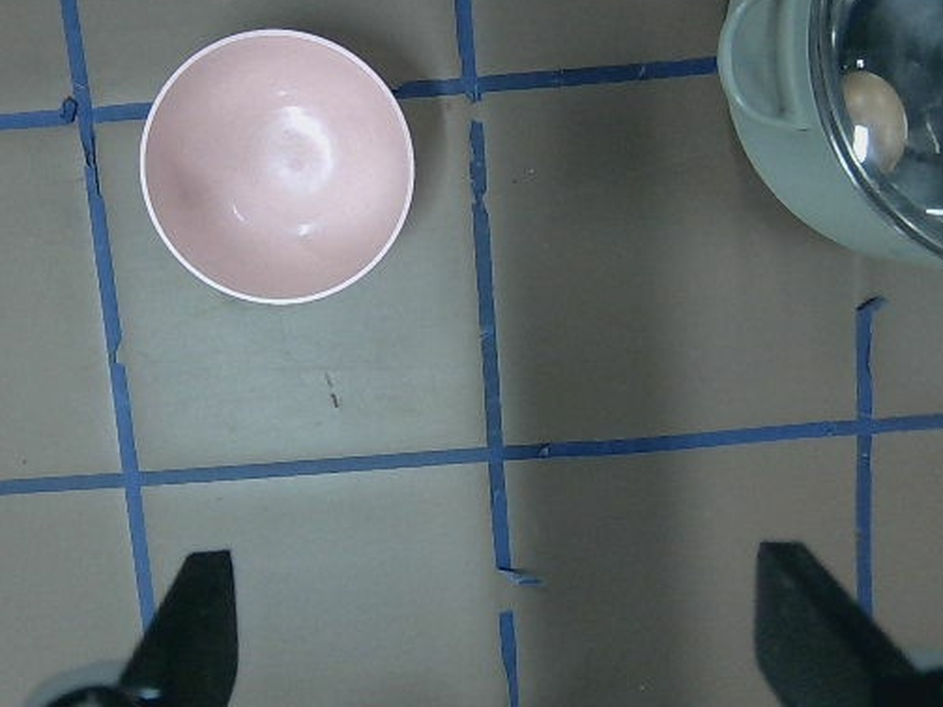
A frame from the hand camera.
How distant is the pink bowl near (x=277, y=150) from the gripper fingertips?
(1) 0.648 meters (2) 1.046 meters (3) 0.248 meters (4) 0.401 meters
(4)
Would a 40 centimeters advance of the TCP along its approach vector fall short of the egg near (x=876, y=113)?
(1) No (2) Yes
(1)
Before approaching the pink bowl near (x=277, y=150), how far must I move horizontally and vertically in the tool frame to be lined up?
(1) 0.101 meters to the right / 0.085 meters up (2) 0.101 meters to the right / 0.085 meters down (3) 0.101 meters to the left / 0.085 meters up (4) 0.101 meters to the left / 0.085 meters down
(3)
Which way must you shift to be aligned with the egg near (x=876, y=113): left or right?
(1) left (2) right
(2)
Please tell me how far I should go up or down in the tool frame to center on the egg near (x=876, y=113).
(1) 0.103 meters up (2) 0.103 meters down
(1)
